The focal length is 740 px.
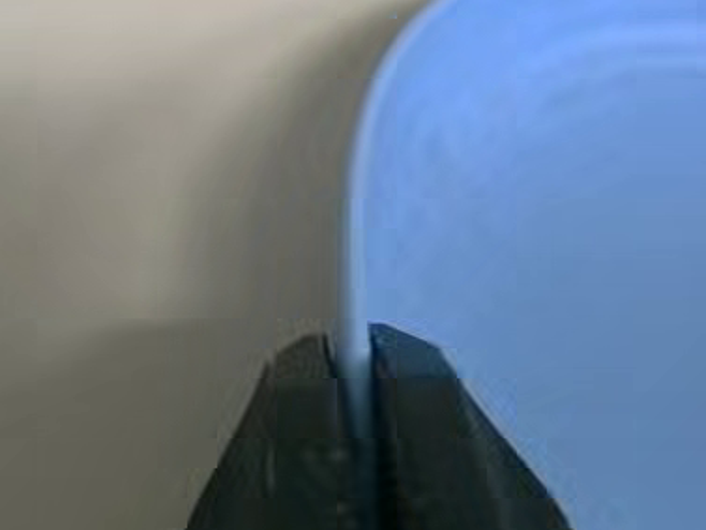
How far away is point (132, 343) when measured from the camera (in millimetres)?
109

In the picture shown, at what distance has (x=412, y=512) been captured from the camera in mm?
64

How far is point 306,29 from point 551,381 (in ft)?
0.260

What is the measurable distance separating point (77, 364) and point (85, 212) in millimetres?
27

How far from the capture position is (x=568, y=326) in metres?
0.124

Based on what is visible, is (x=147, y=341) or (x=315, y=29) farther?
(x=315, y=29)

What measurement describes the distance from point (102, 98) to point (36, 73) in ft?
0.044

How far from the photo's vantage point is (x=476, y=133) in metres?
0.140

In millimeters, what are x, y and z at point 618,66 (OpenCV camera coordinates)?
(54, -41, 159)

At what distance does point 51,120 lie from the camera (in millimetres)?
126

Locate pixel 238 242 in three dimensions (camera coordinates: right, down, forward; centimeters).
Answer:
(-1.9, -0.4, 12.0)

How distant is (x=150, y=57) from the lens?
137mm

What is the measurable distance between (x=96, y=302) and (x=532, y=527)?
74 mm

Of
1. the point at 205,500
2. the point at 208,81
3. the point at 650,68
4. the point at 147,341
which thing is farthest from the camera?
the point at 650,68

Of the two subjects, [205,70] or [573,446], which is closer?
[573,446]

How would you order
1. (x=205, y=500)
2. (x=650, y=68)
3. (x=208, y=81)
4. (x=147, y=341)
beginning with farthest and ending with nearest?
(x=650, y=68), (x=208, y=81), (x=147, y=341), (x=205, y=500)

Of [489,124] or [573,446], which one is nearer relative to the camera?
[573,446]

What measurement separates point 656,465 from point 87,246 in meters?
0.093

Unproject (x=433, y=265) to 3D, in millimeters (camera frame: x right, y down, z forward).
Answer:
(13, 0, 126)

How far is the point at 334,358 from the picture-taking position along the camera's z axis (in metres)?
0.088

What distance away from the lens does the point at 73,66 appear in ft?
0.436

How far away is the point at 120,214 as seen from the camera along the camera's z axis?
4.71 inches

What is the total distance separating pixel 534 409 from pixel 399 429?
48 mm
